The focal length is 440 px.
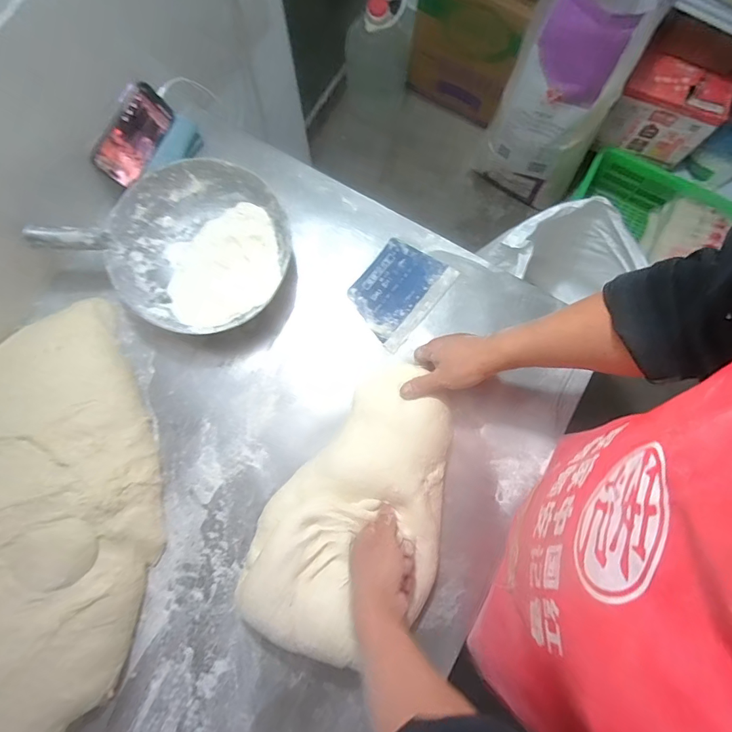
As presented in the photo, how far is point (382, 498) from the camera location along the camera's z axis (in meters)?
0.57

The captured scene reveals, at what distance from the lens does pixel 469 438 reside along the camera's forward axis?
658 millimetres

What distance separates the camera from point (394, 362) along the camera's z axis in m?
0.66

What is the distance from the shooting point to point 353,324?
695 mm

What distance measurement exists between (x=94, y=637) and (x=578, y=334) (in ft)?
2.23

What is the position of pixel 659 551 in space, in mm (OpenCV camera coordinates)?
(156, 98, 232)

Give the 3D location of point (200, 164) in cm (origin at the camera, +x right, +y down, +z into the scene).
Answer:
(-23.9, -29.0, 63.1)

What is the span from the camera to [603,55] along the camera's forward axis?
3.322ft

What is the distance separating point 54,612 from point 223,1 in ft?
2.96

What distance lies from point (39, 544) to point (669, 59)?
1797mm

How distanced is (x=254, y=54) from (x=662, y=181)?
1.33m

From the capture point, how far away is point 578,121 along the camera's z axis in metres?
1.20

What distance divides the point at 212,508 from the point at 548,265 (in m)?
0.87

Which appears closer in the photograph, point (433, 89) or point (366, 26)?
point (366, 26)

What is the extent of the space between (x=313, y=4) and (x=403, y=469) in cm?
152.1

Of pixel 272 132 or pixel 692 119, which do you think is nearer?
pixel 272 132

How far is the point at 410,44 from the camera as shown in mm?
1424

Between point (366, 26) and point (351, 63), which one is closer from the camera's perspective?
point (366, 26)

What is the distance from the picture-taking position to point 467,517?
636mm

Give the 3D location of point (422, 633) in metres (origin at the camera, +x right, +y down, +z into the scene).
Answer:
(0.076, 0.361, 0.591)

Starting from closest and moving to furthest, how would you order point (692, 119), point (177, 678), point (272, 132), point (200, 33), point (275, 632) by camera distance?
point (275, 632)
point (177, 678)
point (200, 33)
point (272, 132)
point (692, 119)

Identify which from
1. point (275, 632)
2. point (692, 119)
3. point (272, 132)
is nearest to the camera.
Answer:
point (275, 632)

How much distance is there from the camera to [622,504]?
275mm
